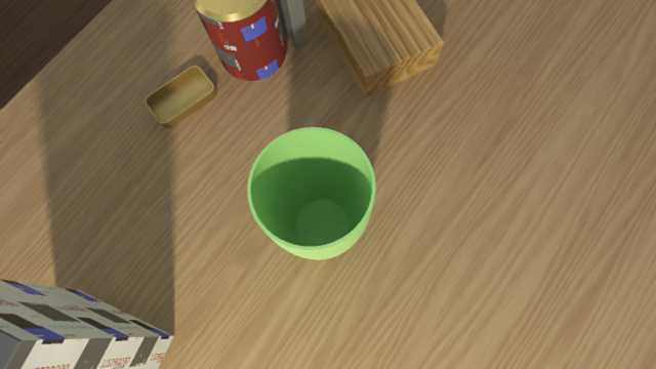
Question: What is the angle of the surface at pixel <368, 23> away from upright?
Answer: About 90°

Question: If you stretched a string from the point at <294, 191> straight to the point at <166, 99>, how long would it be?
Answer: About 19cm

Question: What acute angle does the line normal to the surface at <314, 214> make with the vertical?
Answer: About 0°

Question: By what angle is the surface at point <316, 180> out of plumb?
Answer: About 12°

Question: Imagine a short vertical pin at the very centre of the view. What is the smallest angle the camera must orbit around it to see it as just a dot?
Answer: About 18°

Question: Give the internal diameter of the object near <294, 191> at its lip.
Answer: About 9cm

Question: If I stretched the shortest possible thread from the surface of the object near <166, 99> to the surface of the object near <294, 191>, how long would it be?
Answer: About 15cm

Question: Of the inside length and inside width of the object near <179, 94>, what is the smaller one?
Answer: About 4cm

